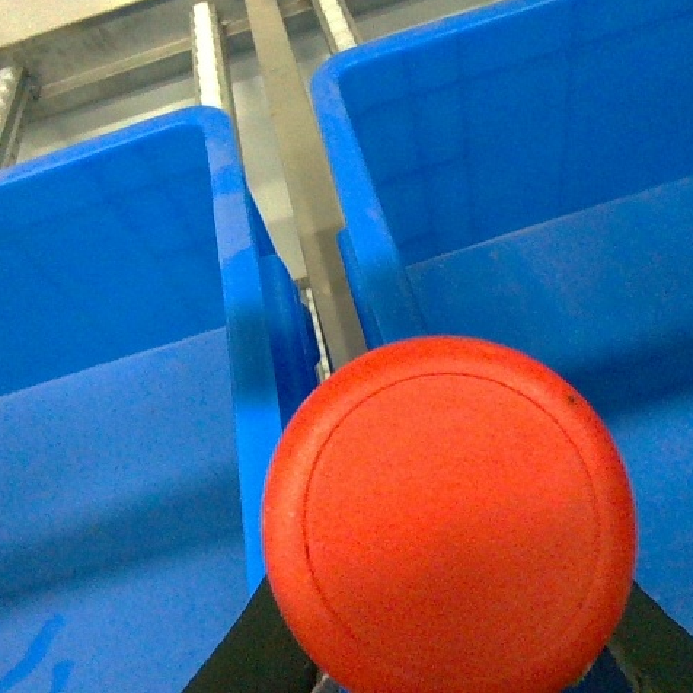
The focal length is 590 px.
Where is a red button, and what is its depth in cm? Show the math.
Location: (449, 516)
Edge pixels: (262, 514), (635, 514)
Apparent span = 635 - 262 = 373 px
Physical span ≈ 3.8 cm
Distance = focal length · physical span / apparent span = 590 · 3.8 / 373 = 6.0 cm
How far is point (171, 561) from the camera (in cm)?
34.1
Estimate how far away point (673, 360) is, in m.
0.347
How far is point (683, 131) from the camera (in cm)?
38.1
